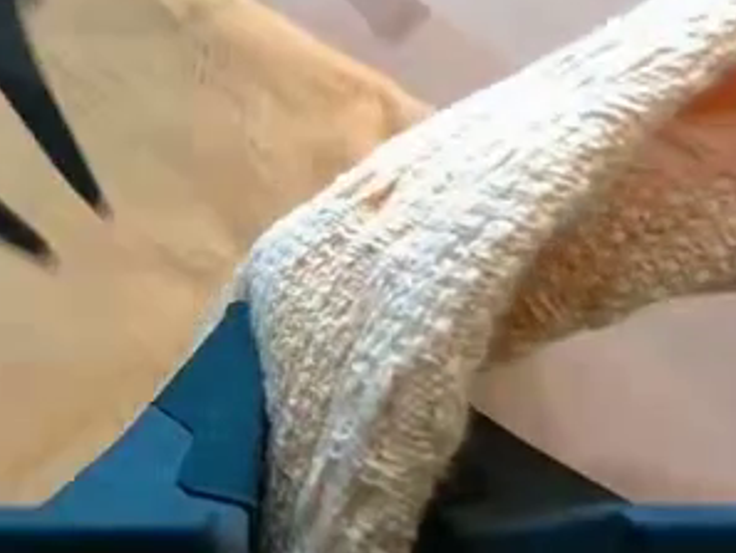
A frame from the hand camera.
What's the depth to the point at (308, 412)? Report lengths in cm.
About 7.4 cm
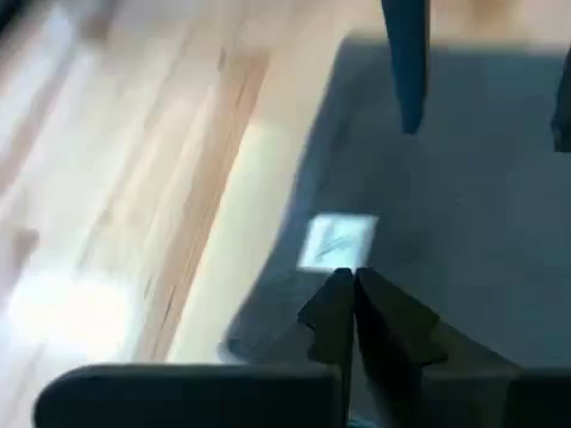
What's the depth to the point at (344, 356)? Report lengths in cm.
About 6.1 cm
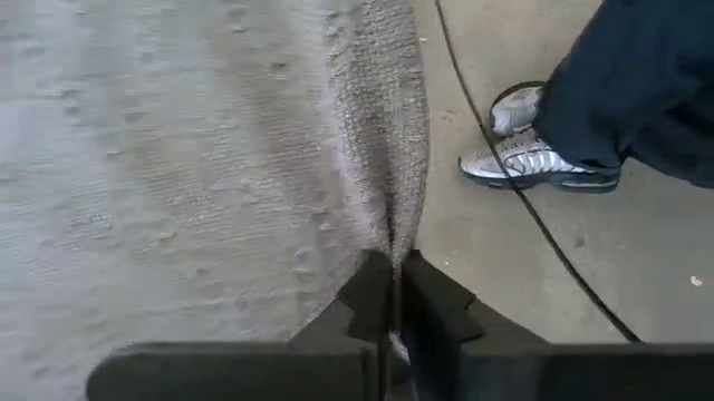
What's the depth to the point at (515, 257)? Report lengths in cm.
About 50.1 cm
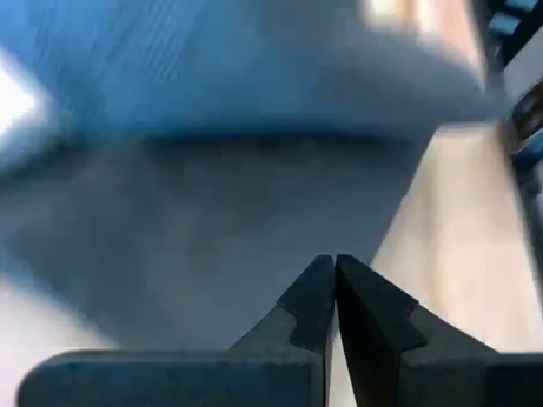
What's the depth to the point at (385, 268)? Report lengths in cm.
About 21.6 cm
